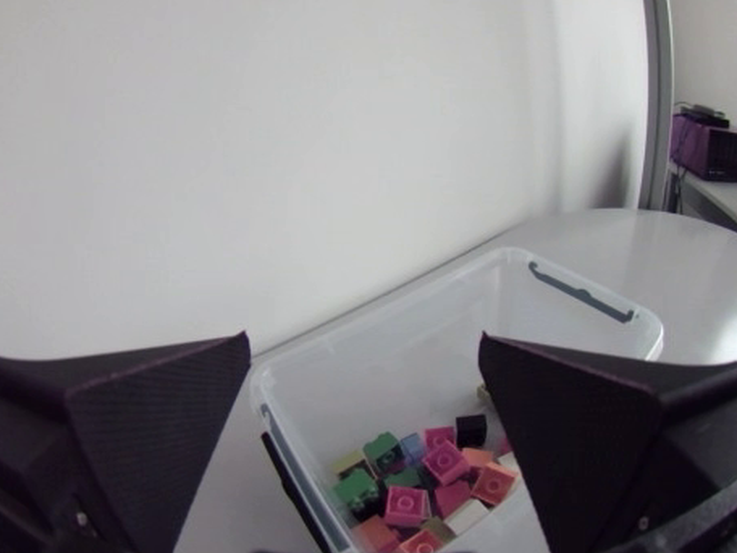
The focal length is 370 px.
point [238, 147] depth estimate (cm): 41.3
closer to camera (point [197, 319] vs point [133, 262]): point [133, 262]
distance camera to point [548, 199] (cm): 84.1
